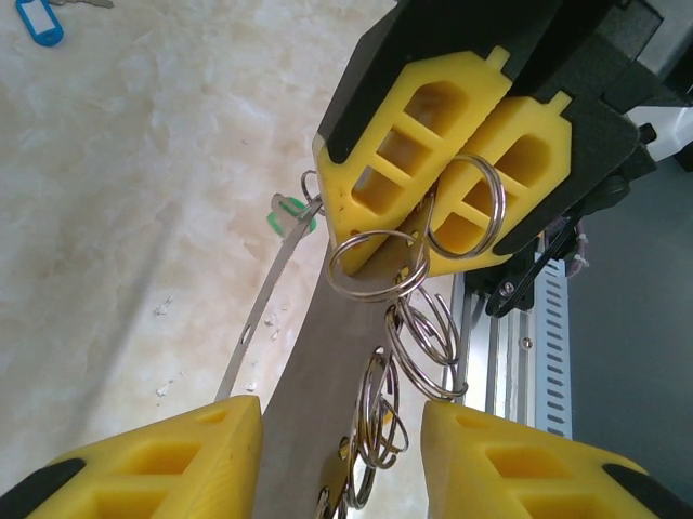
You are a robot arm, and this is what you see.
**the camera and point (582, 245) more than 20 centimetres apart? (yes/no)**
Yes.

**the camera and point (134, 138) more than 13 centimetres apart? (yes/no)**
Yes.

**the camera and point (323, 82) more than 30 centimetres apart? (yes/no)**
Yes.

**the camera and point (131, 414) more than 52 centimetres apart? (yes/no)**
No.

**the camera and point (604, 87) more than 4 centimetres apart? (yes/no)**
Yes.

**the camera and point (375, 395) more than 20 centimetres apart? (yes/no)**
No.

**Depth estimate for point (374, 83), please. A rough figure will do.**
8 centimetres.

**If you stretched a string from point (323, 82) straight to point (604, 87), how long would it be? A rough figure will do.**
36 centimetres.

